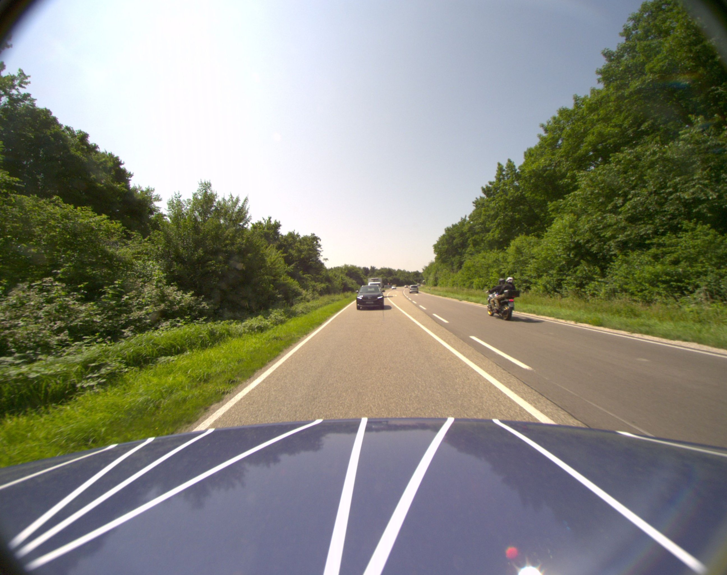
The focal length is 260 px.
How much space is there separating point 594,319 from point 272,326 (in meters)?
12.3

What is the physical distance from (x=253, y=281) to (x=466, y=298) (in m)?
18.2

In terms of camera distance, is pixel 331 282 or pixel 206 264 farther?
pixel 331 282

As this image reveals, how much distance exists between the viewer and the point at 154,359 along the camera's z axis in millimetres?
5346

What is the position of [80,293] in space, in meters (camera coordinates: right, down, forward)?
(-8.99, 0.10, 8.06)

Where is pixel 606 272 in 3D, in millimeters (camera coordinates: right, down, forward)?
(13831, -1025, 14595)

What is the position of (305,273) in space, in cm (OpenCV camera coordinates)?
(-997, -274, 4245)

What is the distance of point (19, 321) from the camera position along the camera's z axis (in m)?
5.34

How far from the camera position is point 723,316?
7.44 metres

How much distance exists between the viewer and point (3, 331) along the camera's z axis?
16.2ft

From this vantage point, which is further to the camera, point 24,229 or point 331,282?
point 331,282

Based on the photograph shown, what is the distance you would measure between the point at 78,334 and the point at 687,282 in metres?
19.4

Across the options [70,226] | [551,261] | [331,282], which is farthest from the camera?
[331,282]

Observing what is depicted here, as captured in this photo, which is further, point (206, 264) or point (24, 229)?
point (206, 264)

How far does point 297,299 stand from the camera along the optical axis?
876 inches

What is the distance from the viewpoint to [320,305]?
2172cm

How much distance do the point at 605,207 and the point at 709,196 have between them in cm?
634

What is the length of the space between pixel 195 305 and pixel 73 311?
4000 millimetres

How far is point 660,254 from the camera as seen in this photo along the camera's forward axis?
1008 centimetres

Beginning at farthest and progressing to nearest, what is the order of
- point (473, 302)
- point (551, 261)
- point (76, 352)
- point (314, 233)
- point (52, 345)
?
point (314, 233) → point (473, 302) → point (551, 261) → point (76, 352) → point (52, 345)

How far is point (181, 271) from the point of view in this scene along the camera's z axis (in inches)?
433

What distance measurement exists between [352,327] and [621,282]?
44.3 feet

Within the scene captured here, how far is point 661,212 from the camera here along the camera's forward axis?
1296 cm
